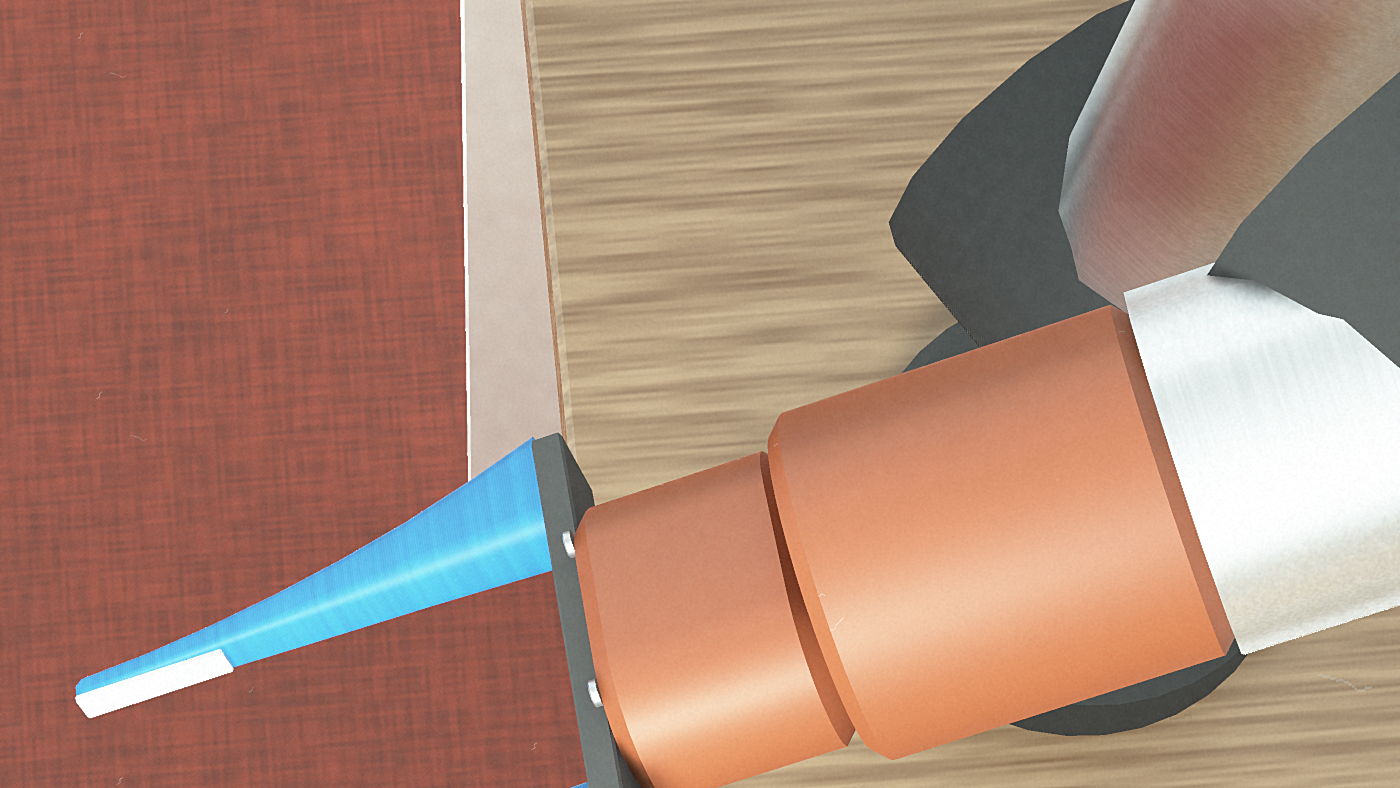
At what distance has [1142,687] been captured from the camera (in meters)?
1.065

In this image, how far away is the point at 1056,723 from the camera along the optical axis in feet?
3.547

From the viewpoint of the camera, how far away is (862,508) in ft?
2.327

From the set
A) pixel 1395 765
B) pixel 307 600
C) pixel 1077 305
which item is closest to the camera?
pixel 307 600

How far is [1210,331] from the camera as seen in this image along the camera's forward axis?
0.707 meters

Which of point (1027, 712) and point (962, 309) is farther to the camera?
point (962, 309)

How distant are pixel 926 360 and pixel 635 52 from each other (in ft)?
0.441

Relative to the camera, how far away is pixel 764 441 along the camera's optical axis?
112.1 cm

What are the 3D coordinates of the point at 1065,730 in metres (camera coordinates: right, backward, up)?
(0.095, -1.086, -0.088)

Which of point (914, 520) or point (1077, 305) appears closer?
point (914, 520)

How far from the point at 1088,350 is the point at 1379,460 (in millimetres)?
54

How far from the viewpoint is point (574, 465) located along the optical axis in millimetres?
773

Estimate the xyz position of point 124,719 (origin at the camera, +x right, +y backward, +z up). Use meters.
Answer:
(-0.255, -1.848, -0.144)

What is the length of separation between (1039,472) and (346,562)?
141mm

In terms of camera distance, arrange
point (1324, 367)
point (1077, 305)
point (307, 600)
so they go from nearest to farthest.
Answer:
point (1324, 367) → point (307, 600) → point (1077, 305)

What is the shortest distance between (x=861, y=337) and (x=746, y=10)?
0.339 ft

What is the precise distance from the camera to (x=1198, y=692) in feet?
3.557

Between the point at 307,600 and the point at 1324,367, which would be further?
the point at 307,600

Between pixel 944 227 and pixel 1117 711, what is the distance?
18.9 centimetres

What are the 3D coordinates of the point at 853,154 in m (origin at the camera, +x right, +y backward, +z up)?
(0.043, -1.153, 0.066)

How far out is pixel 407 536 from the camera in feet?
2.525

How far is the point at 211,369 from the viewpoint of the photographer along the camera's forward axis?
1.911 m
